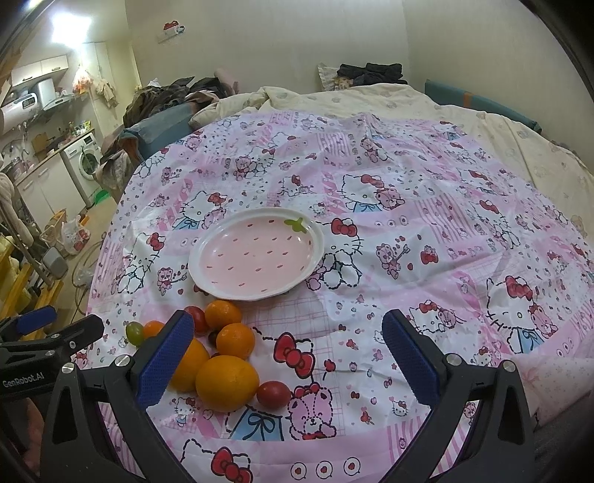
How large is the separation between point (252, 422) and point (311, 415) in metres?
0.057

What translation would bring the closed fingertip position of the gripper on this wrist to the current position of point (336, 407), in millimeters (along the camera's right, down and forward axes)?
(44, 111, 41)

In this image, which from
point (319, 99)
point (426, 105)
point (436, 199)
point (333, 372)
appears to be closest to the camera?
point (333, 372)

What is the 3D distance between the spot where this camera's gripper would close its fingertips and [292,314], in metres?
0.139

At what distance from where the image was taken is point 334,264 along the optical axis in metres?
0.307

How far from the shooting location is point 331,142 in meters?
0.530

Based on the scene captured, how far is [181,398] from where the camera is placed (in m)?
0.187

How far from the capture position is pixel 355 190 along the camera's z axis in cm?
43.2

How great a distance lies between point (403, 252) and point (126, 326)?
1.338ft

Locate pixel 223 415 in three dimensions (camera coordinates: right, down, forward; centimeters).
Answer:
(-6.4, 16.7, 17.6)

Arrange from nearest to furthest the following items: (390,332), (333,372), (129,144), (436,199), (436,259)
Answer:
1. (390,332)
2. (333,372)
3. (436,259)
4. (436,199)
5. (129,144)

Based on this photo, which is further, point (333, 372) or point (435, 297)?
point (435, 297)

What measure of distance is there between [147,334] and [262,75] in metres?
1.638

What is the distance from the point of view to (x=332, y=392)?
18.4cm

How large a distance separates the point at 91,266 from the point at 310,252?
162.4cm

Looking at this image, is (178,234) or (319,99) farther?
(319,99)

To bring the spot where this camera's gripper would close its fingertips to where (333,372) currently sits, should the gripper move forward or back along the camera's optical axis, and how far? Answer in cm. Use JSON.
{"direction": "forward", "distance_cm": 6.9}

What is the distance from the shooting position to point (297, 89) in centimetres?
134.2

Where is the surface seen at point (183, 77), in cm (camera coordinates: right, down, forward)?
(-72.8, -118.6, 114.1)

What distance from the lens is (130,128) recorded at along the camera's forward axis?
1.441 feet

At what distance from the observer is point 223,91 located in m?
1.115

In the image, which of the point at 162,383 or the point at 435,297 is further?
the point at 435,297

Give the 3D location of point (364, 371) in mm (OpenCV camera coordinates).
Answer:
(74, 121, 191)

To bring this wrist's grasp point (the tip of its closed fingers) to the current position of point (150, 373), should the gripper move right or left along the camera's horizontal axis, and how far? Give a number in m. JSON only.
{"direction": "left", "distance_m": 0.052}

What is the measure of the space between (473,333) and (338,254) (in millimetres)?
215

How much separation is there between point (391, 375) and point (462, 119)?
1069 mm

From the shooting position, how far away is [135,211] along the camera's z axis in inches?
17.97
